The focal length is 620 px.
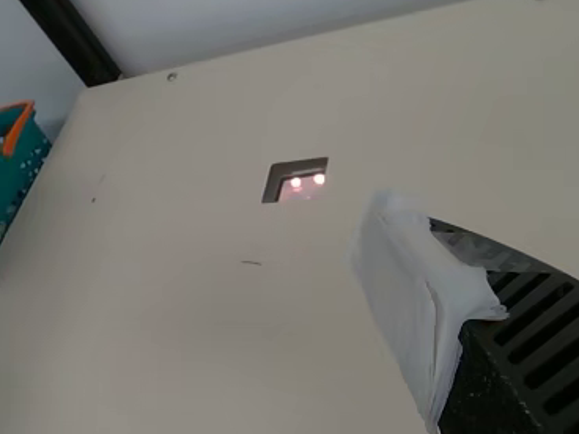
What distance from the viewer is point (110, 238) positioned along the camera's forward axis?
669 millimetres

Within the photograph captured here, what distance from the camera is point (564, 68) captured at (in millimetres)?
566

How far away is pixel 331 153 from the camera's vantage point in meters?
0.614

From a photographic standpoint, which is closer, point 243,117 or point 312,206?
point 312,206

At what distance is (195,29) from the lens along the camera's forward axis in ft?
2.714

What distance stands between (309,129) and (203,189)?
126 mm

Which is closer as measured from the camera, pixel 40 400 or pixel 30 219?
pixel 40 400

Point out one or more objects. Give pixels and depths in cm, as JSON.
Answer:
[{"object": "basket", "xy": [16, 175], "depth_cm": 78.1}]

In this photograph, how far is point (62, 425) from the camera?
1.761 ft

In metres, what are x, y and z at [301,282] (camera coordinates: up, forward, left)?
(-0.056, 0.535, -0.009)

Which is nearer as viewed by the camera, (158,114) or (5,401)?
(5,401)

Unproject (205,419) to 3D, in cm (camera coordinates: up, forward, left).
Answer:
(-16.3, 48.8, 6.8)

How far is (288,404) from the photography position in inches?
18.47

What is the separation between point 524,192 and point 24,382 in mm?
490

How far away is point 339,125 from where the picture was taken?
634 millimetres

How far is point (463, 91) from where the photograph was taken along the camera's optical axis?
23.46 inches

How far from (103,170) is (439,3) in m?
0.439

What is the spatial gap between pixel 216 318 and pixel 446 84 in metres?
0.309
